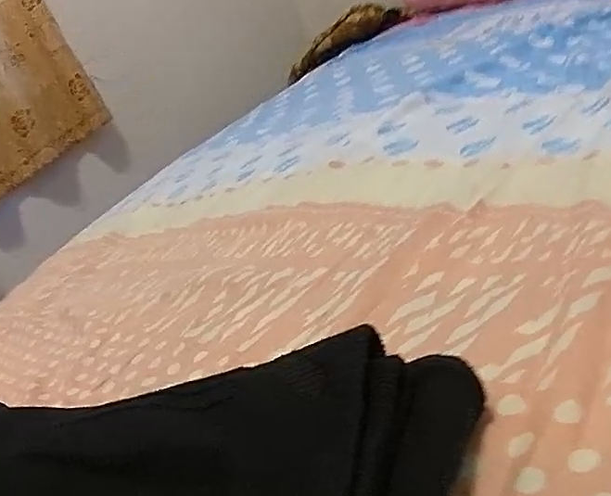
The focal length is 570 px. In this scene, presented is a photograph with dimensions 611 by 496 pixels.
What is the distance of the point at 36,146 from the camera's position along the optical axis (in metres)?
1.524

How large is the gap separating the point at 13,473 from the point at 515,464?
21.1 cm

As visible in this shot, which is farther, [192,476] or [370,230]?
[370,230]

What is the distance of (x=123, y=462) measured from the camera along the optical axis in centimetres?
19.2

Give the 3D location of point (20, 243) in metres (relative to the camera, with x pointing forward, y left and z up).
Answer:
(1.550, 0.840, 0.060)

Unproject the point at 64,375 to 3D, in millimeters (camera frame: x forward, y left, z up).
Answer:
(401, 185, -85)

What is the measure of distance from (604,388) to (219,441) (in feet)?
0.420

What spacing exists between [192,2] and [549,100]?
5.741 feet

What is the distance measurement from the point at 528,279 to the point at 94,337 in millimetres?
334

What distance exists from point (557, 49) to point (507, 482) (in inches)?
24.94

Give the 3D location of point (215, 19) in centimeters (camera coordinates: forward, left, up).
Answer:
(198.1, 35.1, 85.1)

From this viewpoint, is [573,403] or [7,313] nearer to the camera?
[573,403]

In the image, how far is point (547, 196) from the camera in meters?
0.311

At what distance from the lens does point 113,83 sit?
5.683ft

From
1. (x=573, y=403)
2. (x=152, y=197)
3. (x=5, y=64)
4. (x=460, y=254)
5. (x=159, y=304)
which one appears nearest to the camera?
(x=573, y=403)

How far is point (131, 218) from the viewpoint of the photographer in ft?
2.398

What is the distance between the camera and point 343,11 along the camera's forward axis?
2136mm

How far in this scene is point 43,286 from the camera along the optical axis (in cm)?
66.0

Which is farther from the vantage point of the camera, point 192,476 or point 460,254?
point 460,254

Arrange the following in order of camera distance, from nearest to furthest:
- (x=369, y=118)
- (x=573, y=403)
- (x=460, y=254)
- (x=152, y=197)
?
(x=573, y=403)
(x=460, y=254)
(x=369, y=118)
(x=152, y=197)

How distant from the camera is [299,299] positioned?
33.2 centimetres

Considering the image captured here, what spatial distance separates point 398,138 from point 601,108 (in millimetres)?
178

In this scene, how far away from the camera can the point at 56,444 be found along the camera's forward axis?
0.713ft
